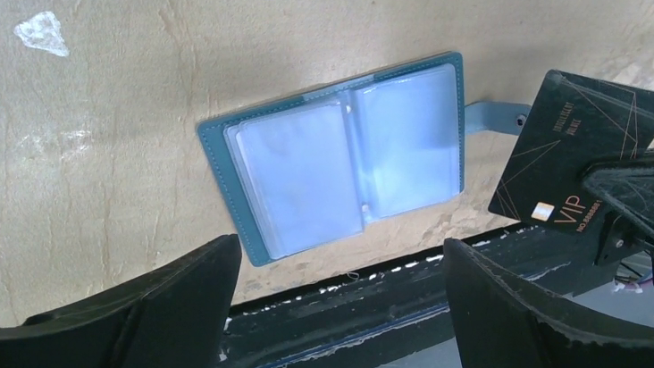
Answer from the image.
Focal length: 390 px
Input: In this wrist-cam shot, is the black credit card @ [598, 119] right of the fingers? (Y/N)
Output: Y
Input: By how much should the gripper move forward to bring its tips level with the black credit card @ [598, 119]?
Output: 2.1 inches in the pointing direction.
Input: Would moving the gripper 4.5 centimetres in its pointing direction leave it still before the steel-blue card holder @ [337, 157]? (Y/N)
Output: Y
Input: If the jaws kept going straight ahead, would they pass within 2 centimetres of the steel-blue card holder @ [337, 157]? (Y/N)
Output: N
